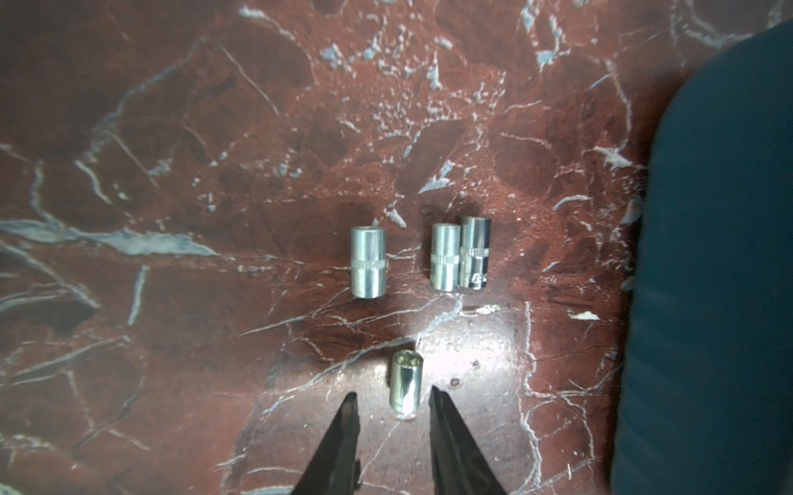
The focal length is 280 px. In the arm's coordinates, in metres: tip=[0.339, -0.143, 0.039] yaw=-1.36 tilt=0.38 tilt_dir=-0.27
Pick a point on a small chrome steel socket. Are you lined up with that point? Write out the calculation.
Small chrome steel socket: at (367, 263)
Spot straight below the gripper: (389, 378)
Offset right in the image ≈ -0.009 m
Offset up in the image ≈ 0.044 m
Image right, in the arm's axes = (cos(yaw), sin(yaw)) = (cos(-1.36), sin(-1.36)) = (0.209, -0.978)
Image up, in the arm's axes = (-sin(yaw), cos(yaw)) = (0.978, 0.209)
Move = offset right * image right + offset up * image up = -0.009 * (0.209, -0.978) + 0.044 * (0.978, 0.209) = (0.041, 0.018) m
New position = tip + move = (0.339, -0.143) + (0.041, 0.018) = (0.380, -0.125) m
Distance to move = sqrt(0.041^2 + 0.018^2) = 0.045 m
Lined up (within 0.02 m)? 0.045 >= 0.02, so no
